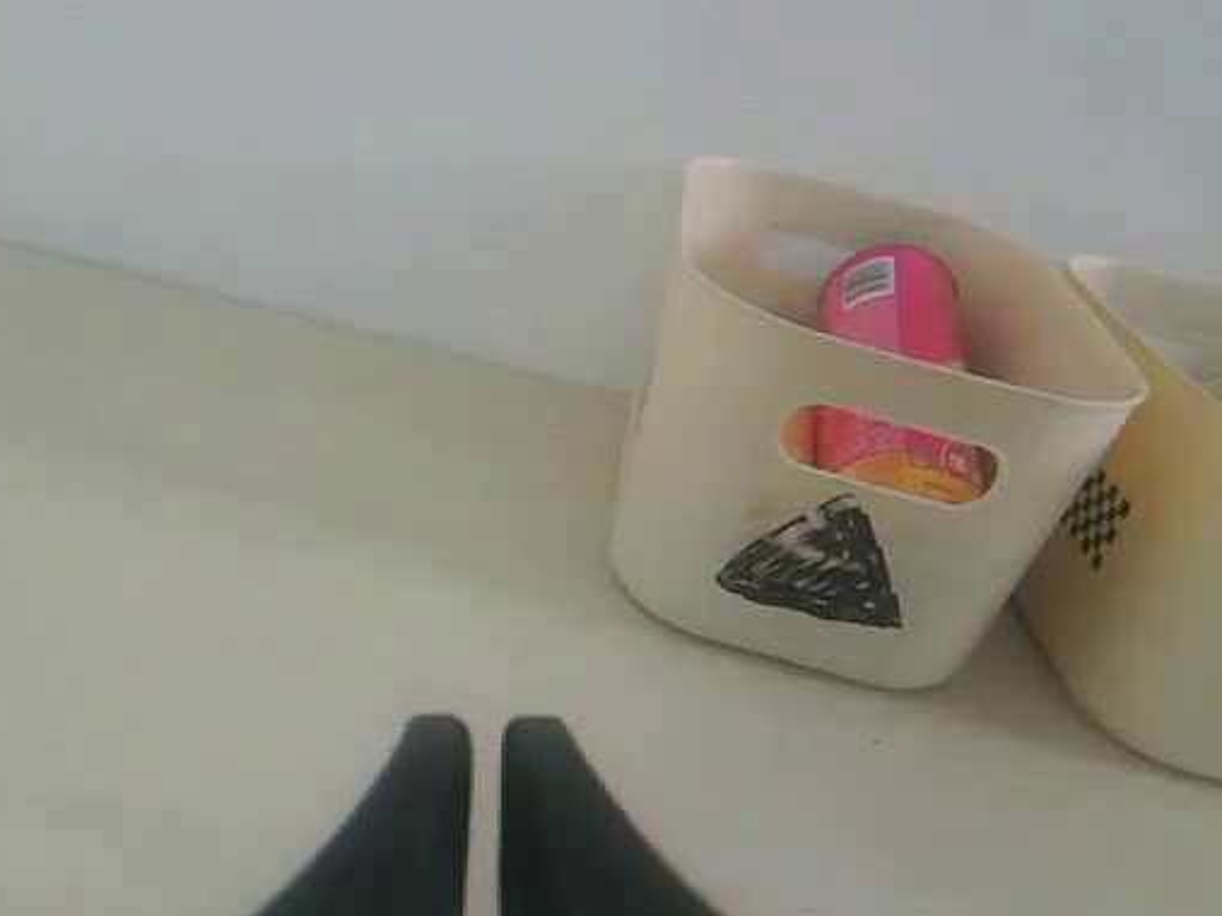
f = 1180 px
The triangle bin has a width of 0.164 meters.
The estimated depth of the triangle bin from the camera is 0.462 meters.
